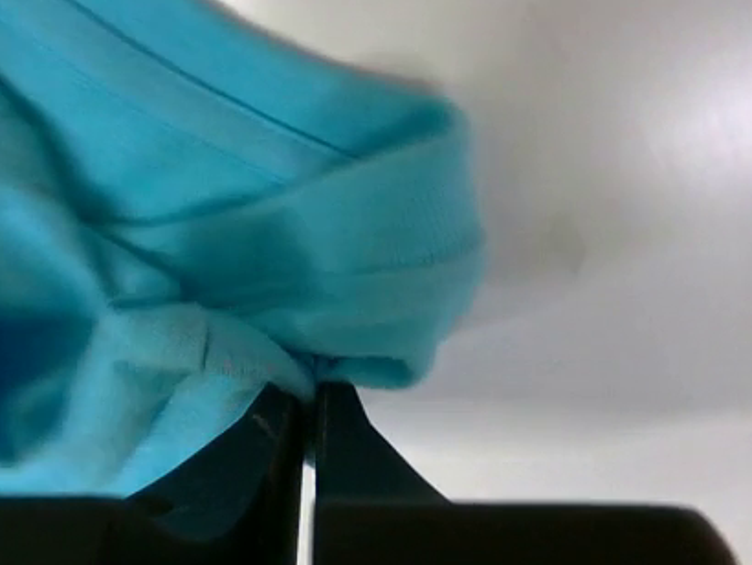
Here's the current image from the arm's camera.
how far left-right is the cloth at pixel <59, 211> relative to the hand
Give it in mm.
46 mm left, roughly.

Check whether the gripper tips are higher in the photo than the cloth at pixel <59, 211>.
No.

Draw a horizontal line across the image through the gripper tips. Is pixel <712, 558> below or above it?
In the image, pixel <712, 558> is below the gripper tips.

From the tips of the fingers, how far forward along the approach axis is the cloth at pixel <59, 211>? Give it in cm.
1.2 cm from the fingertips.

